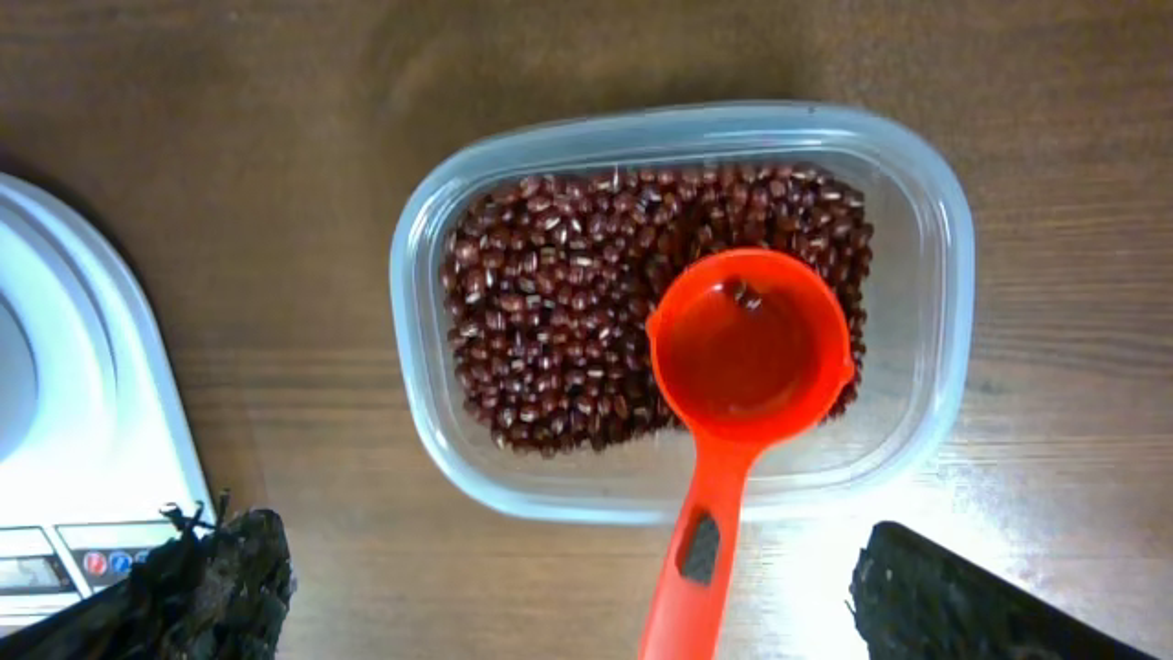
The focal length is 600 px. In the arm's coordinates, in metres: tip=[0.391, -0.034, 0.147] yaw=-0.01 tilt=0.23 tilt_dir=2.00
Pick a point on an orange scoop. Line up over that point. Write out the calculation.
Orange scoop: at (750, 349)
Going straight down, the gripper lands at: (613, 364)
Gap right in the image ≈ 0.044 m
Gap up in the image ≈ 0.006 m
Image right, in the arm's axes = (cos(yaw), sin(yaw)) = (cos(-0.01), sin(-0.01)) = (1.000, -0.010)
Image up, in the arm's axes = (-sin(yaw), cos(yaw)) = (0.010, 1.000)
Move = gap right · image right + gap up · image up = 0.044 · (1.000, -0.010) + 0.006 · (0.010, 1.000) = (0.044, 0.006) m
Target = tip + move = (0.391, -0.034) + (0.044, 0.006) = (0.435, -0.028) m
Distance to move = √(0.044² + 0.006²) = 0.044 m
Already lined up (within 0.02 m)? 0.044 ≥ 0.02, so no
